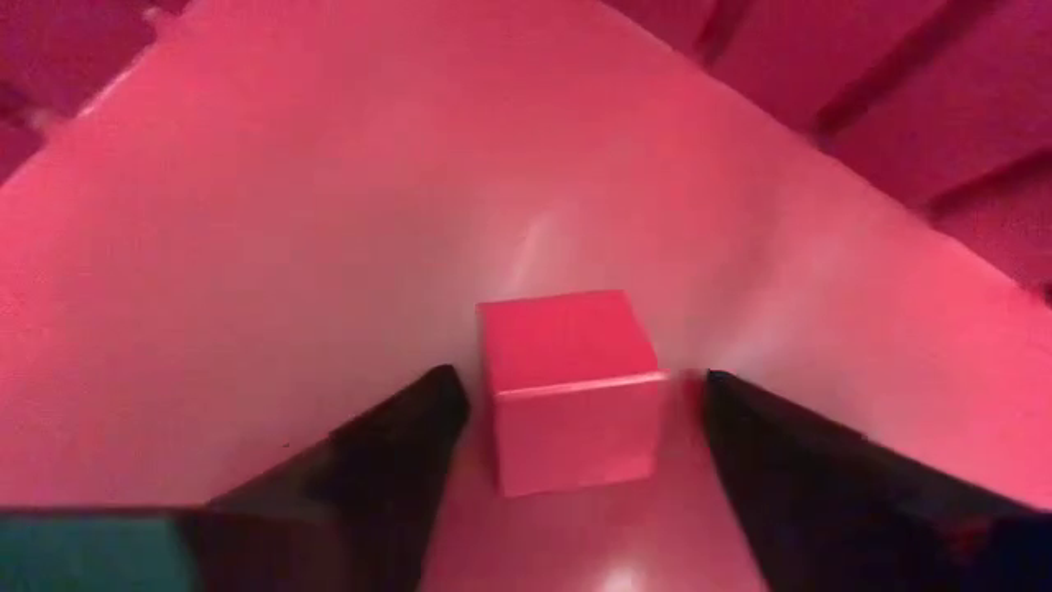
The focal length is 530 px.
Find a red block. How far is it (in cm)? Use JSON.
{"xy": [579, 385], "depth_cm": 8.7}
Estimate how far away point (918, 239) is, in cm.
12.0
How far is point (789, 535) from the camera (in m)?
0.08
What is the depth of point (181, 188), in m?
0.11
